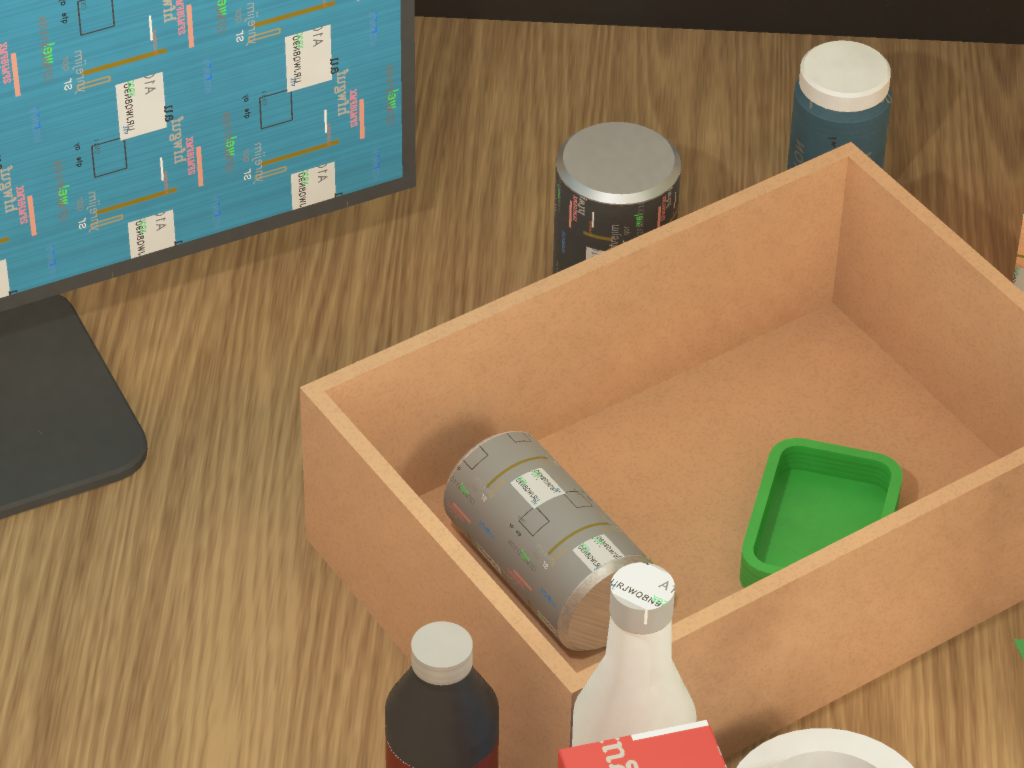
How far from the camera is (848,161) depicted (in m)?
1.948

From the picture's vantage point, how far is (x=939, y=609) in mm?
1809

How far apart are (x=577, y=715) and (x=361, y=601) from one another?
269mm

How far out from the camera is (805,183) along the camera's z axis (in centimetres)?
193.7

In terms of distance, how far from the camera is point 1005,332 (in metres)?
1.876

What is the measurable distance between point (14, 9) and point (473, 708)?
45.4 centimetres

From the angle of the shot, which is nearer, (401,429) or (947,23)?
(401,429)

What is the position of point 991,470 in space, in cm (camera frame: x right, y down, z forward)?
(25.5, 4.6, 176.2)

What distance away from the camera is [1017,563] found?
1828 mm

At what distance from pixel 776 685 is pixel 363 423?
273mm

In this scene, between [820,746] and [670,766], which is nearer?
[670,766]

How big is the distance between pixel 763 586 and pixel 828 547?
0.045m

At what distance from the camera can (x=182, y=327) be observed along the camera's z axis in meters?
2.007

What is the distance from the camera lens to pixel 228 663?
181.6cm

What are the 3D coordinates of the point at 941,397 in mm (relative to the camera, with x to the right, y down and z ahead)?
(254, 8, 1962)

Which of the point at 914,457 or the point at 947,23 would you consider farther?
the point at 947,23

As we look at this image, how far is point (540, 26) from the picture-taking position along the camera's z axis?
222.3 cm
